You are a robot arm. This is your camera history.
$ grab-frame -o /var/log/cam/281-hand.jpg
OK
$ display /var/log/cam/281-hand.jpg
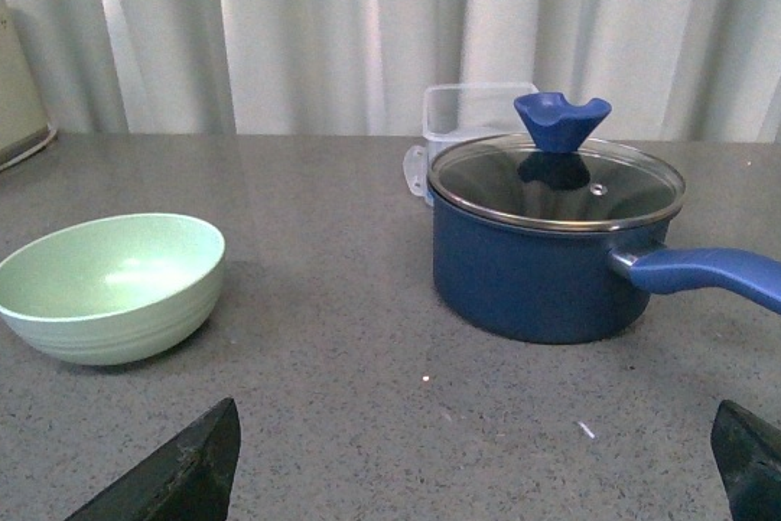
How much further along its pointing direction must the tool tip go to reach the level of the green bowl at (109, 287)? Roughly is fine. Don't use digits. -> twenty-seven centimetres
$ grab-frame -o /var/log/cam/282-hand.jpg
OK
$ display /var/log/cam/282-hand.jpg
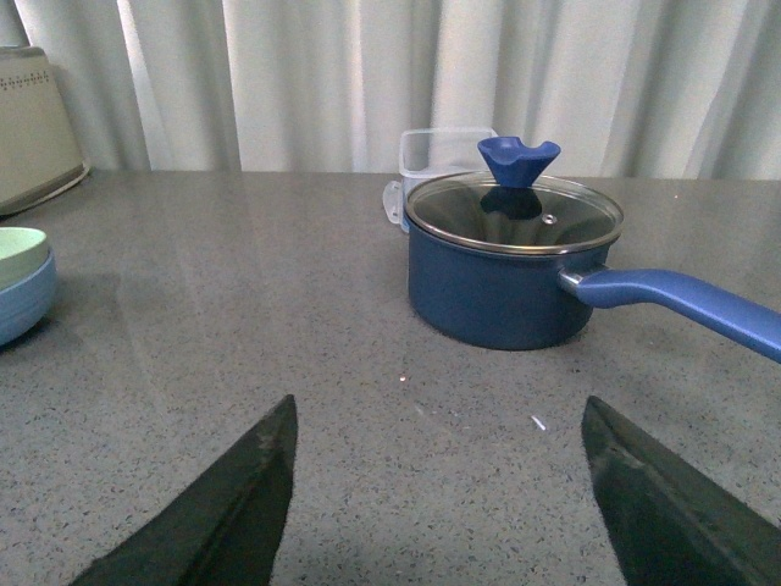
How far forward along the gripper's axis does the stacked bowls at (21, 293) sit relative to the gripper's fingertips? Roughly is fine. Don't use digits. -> twenty-three centimetres
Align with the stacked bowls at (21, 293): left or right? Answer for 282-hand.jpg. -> left
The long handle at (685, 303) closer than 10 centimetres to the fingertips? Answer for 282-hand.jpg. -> nope
